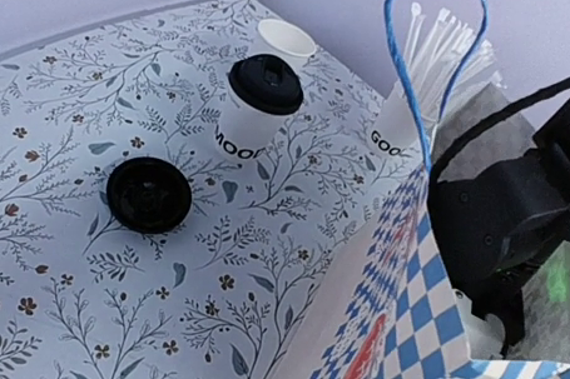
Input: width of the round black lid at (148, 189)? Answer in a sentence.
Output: It measures about 8.8 cm.
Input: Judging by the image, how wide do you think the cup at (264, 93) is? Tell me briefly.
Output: Around 7.1 cm across.
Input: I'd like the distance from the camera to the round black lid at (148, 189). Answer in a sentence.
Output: That's 45.0 cm.
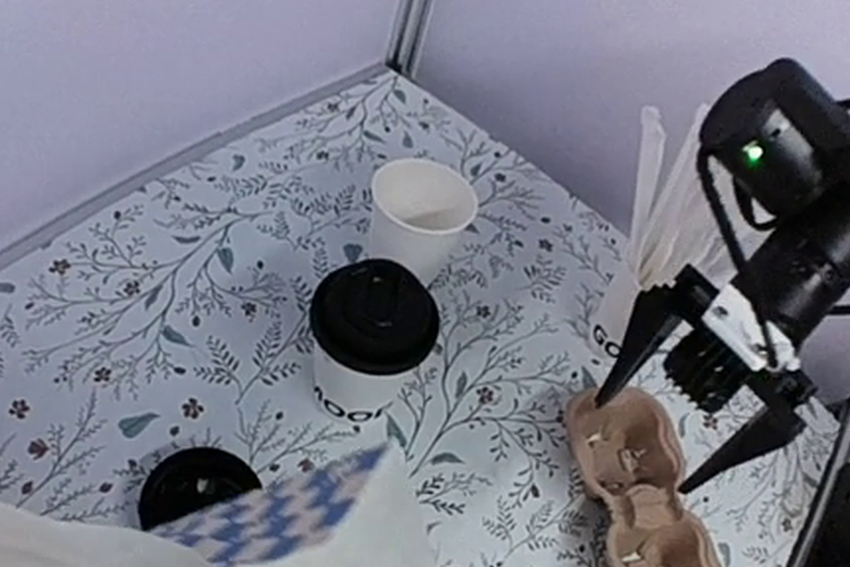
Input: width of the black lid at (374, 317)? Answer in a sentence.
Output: It measures about 8.5 cm.
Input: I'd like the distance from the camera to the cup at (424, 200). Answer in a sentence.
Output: That's 55.9 cm.
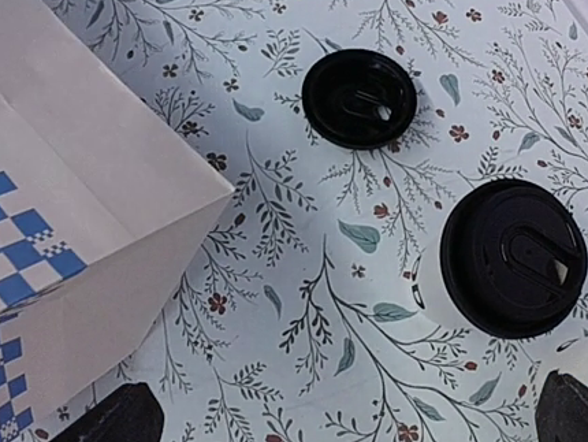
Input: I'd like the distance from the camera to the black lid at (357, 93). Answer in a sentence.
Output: That's 37.7 cm.
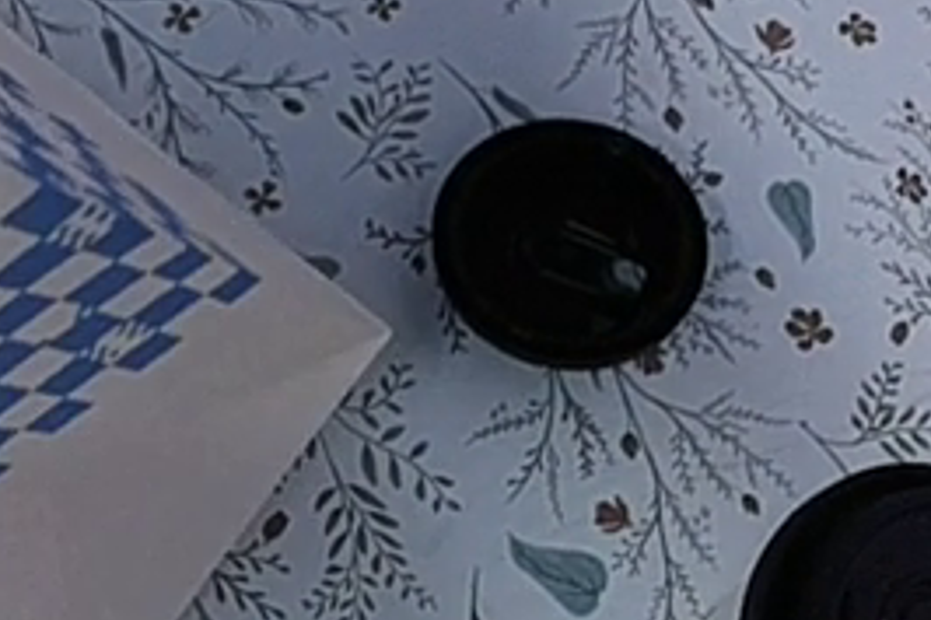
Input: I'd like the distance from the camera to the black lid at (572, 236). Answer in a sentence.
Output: That's 40.2 cm.
